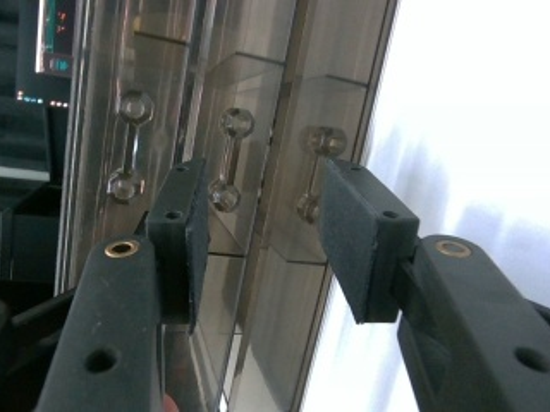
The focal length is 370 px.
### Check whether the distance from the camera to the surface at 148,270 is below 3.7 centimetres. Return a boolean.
false

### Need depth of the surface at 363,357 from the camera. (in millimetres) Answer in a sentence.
Seen from the camera, the surface at 363,357 lies at a depth of 139 millimetres.

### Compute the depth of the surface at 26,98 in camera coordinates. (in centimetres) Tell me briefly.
The surface at 26,98 is at a depth of 125.7 centimetres.

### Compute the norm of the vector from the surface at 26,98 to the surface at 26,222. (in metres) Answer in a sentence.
The segment joining the surface at 26,98 and the surface at 26,222 has a length of 0.520 metres.

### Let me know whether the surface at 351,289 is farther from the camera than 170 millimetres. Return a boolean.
false

